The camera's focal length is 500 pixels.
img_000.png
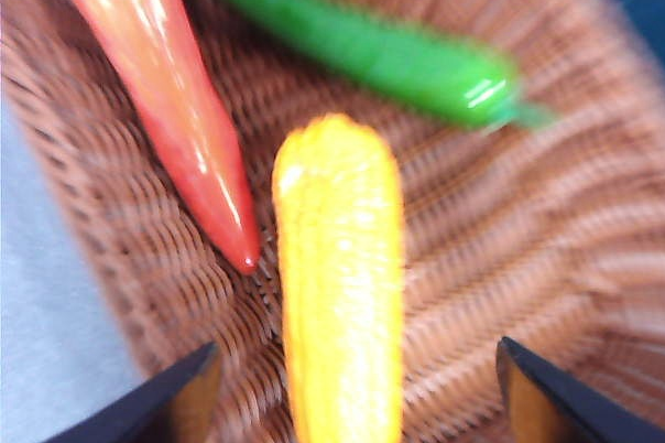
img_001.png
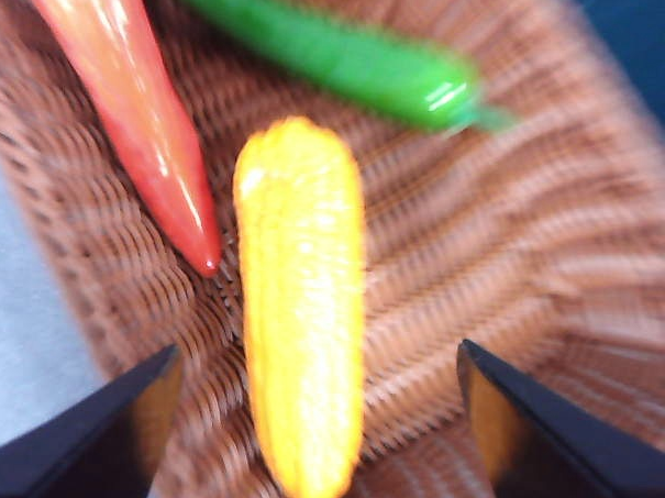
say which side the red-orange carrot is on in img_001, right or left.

left

